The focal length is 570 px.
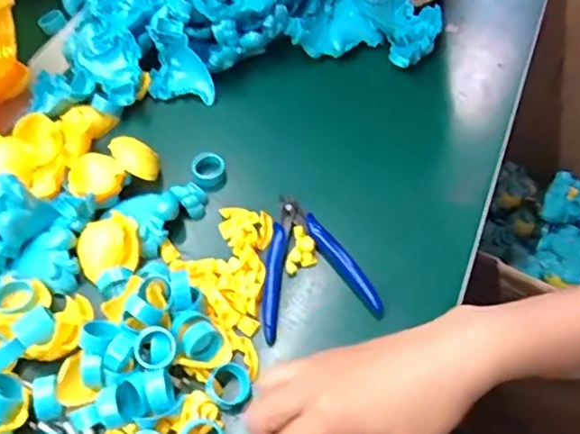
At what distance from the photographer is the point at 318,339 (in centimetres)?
38.9

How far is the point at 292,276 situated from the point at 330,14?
11.17 inches

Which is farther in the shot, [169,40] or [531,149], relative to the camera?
[531,149]

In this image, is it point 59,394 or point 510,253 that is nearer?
point 59,394

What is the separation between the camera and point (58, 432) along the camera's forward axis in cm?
35.0

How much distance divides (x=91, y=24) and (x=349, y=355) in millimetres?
402

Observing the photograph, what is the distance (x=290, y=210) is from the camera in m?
0.437

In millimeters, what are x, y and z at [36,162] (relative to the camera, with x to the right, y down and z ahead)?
(-201, -43, 465)

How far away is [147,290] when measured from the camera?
39.4 centimetres

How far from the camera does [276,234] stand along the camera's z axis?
16.74 inches

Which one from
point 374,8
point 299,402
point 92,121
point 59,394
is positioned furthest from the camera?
point 374,8

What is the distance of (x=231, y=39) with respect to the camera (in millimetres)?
514

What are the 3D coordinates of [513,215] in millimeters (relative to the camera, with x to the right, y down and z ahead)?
(360, -2, 910)

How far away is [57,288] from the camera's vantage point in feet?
1.338

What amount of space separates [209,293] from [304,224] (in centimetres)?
8.8

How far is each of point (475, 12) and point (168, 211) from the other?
14.85 inches

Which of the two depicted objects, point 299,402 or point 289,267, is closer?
point 299,402

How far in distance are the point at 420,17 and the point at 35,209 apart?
1.234 feet

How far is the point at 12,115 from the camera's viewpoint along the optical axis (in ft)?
1.696

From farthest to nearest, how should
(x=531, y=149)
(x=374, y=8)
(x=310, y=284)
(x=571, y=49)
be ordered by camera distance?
(x=531, y=149) → (x=571, y=49) → (x=374, y=8) → (x=310, y=284)

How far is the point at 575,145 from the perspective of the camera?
39.90 inches

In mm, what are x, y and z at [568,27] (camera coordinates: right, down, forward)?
(385, -263, 780)

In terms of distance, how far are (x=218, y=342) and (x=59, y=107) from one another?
0.867 ft
